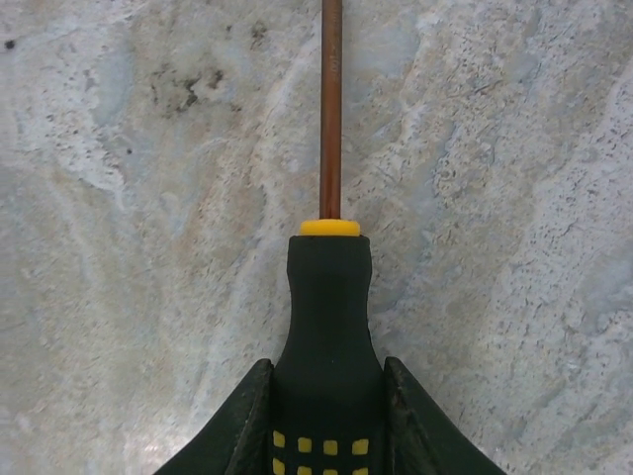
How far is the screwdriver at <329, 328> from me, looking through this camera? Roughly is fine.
From the viewpoint of this photo, the screwdriver at <329, 328> is 8 cm away.
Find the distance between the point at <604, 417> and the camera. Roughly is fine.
The camera is separated from the point at <604, 417> by 9 cm.
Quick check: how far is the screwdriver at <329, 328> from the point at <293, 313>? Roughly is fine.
The direct distance between the screwdriver at <329, 328> and the point at <293, 313> works out to 1 cm.
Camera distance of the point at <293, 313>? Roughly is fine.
The camera sees the point at <293, 313> at a depth of 9 cm.
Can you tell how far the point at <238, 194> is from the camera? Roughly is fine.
The point at <238, 194> has a depth from the camera of 10 cm.
